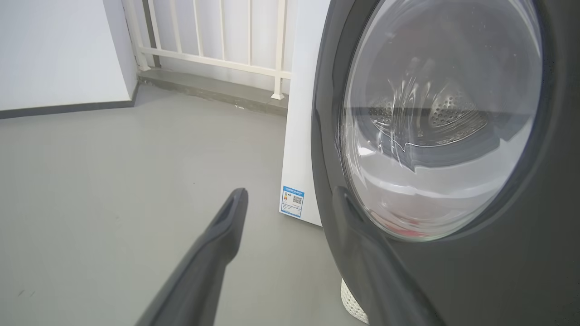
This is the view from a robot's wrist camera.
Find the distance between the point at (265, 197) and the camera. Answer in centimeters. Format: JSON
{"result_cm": 79.7}
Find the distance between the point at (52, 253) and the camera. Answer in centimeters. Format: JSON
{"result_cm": 54.8}
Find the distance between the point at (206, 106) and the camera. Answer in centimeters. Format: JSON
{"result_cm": 138.1}
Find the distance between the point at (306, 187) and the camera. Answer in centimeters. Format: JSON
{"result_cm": 62.6}
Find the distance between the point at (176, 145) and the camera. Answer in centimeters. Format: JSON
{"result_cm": 102.3}
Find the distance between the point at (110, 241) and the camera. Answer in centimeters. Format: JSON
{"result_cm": 60.0}
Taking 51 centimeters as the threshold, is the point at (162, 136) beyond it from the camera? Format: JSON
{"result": true}
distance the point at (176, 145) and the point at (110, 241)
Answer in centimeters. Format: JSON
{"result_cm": 51.4}
